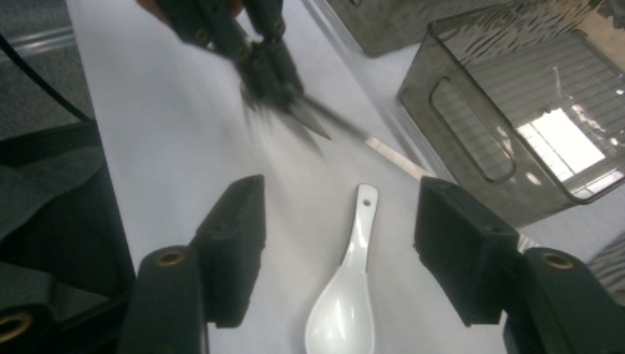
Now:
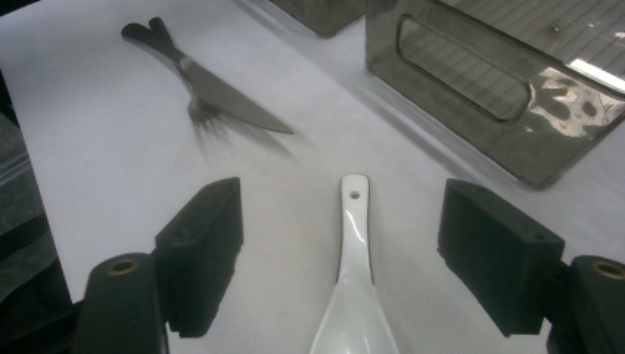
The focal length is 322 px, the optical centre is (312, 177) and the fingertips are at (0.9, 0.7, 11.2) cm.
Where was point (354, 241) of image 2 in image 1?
[358, 240]
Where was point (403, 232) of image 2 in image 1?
[394, 238]
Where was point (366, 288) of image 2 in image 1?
[360, 274]
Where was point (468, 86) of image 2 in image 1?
[471, 138]
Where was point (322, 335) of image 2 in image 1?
[318, 307]
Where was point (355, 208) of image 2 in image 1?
[365, 214]
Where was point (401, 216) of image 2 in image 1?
[395, 227]
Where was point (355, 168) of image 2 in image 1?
[370, 180]
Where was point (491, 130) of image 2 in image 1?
[478, 181]
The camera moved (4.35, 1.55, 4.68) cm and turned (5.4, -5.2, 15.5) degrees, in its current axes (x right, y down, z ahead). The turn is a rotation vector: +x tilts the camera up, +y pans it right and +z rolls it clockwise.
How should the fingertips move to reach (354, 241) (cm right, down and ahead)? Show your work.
Match in image 1: (358, 240)
Lens distortion: small
With the camera's turn undone = (358, 240) rotated by (-5.4, 5.2, -15.5) degrees = (409, 254)
Shift in x = 409 - 354 = 55 px
Pixels from centre = 409 - 312 = 97 px
Depth = (focal length × move right - pixels from centre × move ahead) / shift = (322 × 4.35 - 97 × 4.68) / 55 = (1400.7 - 453.96) / 55 = 946.74 / 55 = 17.2 cm
Right of the camera = (x - centre x) × depth / focal length = (354 - 312) × 17.2 / 322 = 2.2 cm
Down from the camera = (y - centre y) × depth / focal length = (241 - 177) × 17.2 / 322 = 3.4 cm
From the fingertips = (right, down, depth) - fingertips = (2.2, 3.4, 17.2) - (0.9, 0.7, 11.2) = (1.3, 2.7, 6.0) cm
Between the fingers? no
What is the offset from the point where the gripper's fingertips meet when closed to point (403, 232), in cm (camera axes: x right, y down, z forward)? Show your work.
Match in image 1: (394, 238)
Lens distortion: small
With the camera's turn undone = (394, 238) rotated by (-5.4, 5.2, -15.5) degrees = (446, 242)
Shift in x = 446 - 403 = 43 px
Pixels from centre = 446 - 312 = 134 px
Depth = (focal length × move right - pixels from centre × move ahead) / shift = (322 × 4.35 - 134 × 4.68) / 43 = (1400.7 - 627.12) / 43 = 773.58 / 43 = 18.0 cm
Right of the camera = (x - centre x) × depth / focal length = (403 - 312) × 18.0 / 322 = 5.1 cm
Down from the camera = (y - centre y) × depth / focal length = (232 - 177) × 18.0 / 322 = 3.1 cm
From the fingertips = (right, down, depth) - fingertips = (5.1, 3.1, 18.0) - (0.9, 0.7, 11.2) = (4.2, 2.4, 6.8) cm
Between the fingers? no
